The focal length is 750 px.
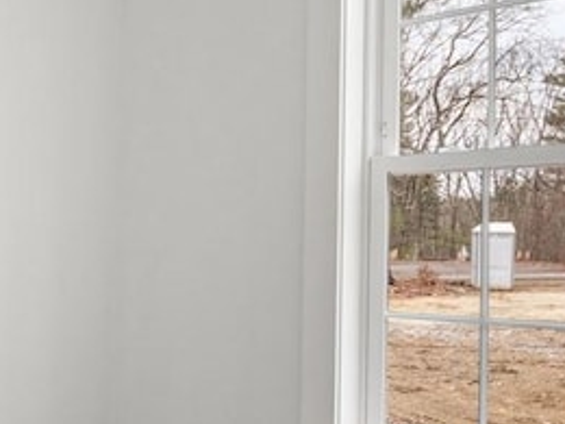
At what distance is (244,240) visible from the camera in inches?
82.2

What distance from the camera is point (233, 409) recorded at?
81.9 inches

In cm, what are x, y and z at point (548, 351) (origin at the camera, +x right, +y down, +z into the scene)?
(58, 32, 184)

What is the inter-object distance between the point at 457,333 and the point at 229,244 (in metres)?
0.63

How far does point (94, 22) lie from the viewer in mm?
2223

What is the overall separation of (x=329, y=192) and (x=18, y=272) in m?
0.85

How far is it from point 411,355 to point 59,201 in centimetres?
104

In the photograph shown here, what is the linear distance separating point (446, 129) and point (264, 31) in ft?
1.77

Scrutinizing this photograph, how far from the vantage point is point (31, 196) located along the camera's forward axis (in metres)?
1.99

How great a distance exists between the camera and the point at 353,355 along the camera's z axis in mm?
1997

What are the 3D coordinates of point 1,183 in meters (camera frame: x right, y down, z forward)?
(-0.75, -0.08, 1.90)

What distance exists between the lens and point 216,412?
6.90ft

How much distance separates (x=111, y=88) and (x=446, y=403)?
1.31 m

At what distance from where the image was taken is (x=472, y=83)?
1971 millimetres

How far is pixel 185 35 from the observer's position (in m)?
2.20

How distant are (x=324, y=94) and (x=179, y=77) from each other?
0.48m

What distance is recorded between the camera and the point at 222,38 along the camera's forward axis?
214cm

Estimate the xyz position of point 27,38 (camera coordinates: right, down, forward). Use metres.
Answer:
(-0.70, -0.48, 1.99)

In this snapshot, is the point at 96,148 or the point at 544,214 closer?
the point at 544,214
